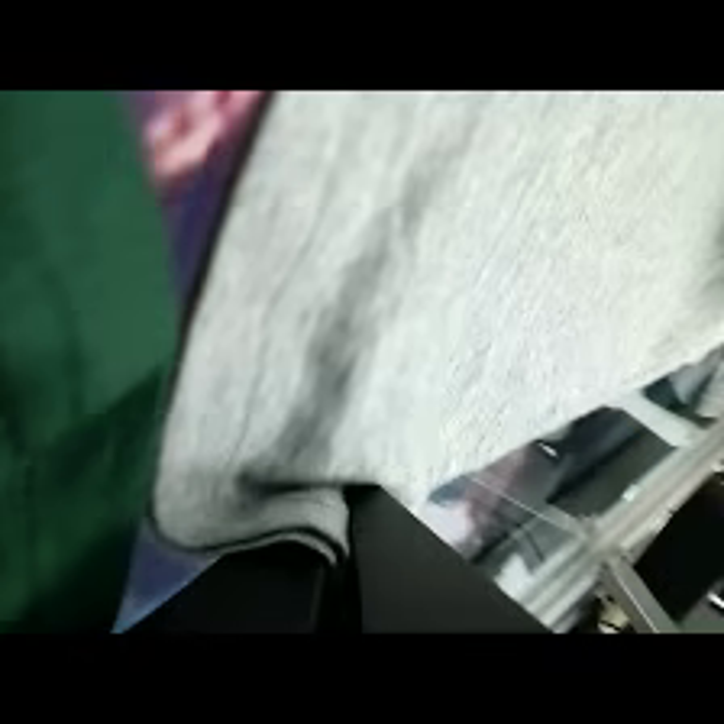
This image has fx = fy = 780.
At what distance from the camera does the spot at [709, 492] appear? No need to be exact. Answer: 739 mm
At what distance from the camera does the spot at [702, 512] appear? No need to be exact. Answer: 739 mm
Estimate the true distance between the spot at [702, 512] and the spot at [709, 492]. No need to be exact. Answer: 20 mm
